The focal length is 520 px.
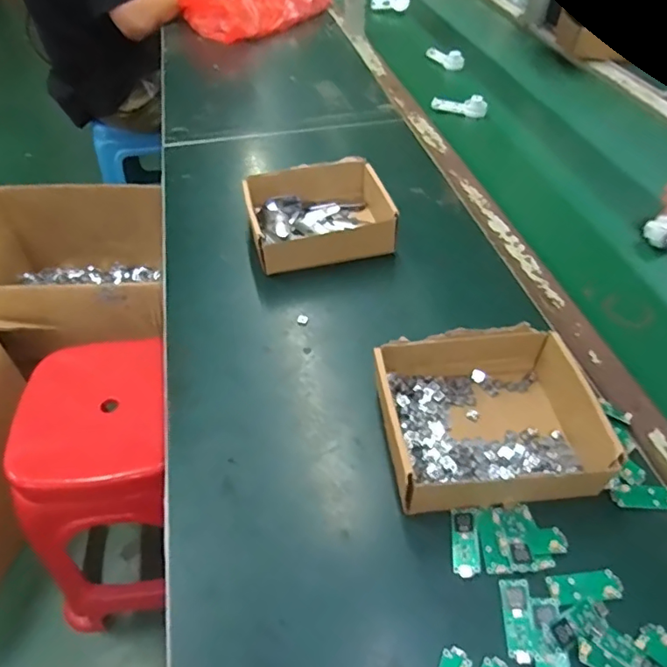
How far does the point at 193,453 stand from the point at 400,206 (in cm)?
41.9

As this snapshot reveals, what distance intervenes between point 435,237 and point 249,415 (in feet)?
1.087

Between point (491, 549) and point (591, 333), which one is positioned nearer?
point (491, 549)

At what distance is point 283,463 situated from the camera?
45.0 cm

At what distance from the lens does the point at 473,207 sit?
698mm

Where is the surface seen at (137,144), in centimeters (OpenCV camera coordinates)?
(-56.2, -54.2, 150.5)

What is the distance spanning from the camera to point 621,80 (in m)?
0.980

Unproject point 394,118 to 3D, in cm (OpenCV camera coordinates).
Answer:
(10.2, -35.9, 87.6)

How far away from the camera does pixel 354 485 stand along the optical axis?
43.2 centimetres

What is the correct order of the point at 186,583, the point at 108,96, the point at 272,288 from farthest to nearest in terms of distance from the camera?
the point at 108,96 → the point at 272,288 → the point at 186,583

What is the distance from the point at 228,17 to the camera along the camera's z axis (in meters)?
1.099

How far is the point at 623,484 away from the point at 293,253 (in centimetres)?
39.3

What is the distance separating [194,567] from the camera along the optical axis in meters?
0.389

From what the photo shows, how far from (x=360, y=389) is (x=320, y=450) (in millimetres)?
71

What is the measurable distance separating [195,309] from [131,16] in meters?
0.936

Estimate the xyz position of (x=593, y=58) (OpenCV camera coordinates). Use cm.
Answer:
(50.7, -53.6, 101.9)

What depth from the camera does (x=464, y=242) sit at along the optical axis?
2.121 feet

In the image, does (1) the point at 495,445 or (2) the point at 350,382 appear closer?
(1) the point at 495,445

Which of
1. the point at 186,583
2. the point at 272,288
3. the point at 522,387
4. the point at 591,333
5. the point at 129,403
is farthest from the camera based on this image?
the point at 129,403

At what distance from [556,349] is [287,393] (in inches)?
9.84

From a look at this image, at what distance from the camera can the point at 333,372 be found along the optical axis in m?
0.513

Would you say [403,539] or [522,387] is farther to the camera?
[522,387]

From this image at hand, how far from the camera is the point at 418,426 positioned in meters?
0.463
